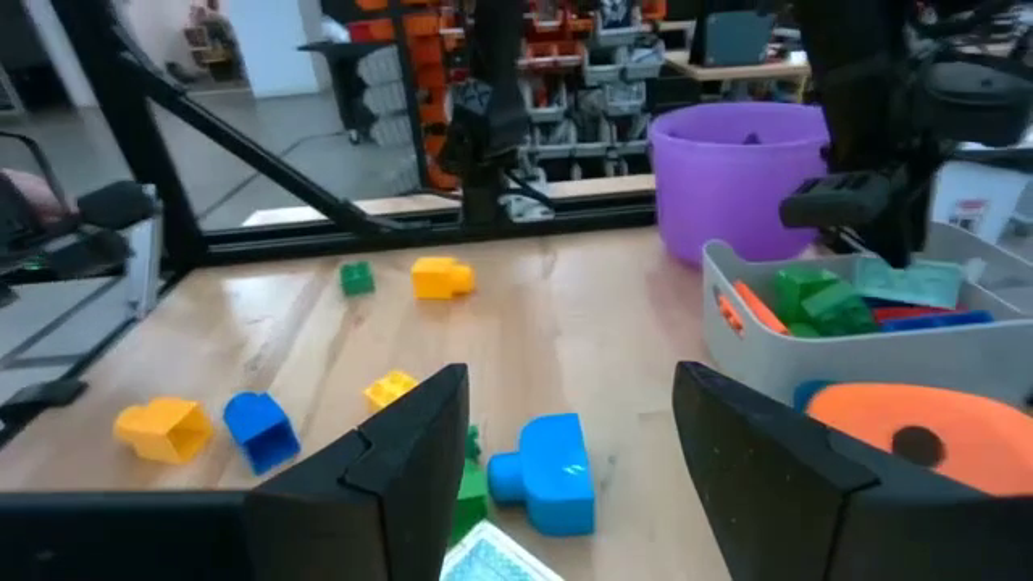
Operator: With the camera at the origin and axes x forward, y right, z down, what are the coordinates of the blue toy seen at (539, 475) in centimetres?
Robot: (28.7, 1.2, 10.1)
